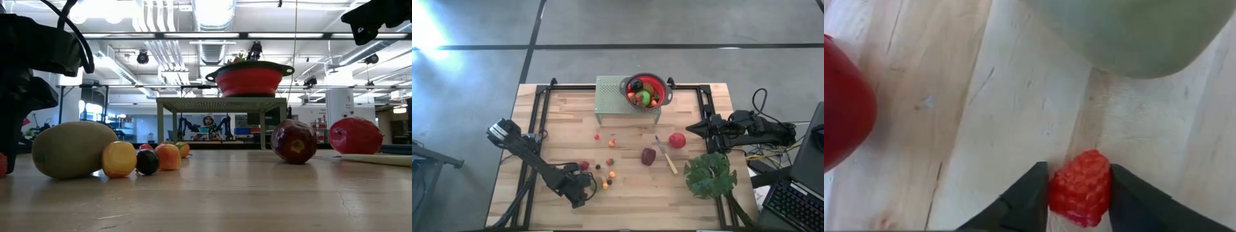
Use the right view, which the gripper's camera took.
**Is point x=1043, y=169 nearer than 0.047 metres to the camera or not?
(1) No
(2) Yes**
1

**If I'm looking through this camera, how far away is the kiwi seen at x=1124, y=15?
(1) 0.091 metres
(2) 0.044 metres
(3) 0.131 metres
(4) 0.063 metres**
4

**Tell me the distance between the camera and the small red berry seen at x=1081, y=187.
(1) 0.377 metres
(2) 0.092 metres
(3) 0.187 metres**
2

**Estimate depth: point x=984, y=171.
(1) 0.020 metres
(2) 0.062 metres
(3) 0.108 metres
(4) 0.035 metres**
3

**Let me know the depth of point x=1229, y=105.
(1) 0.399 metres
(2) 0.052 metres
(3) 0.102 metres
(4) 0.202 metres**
3

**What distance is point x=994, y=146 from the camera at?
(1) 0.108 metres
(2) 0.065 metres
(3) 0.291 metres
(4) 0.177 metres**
1

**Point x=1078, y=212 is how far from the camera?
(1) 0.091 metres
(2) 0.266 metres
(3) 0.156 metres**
1

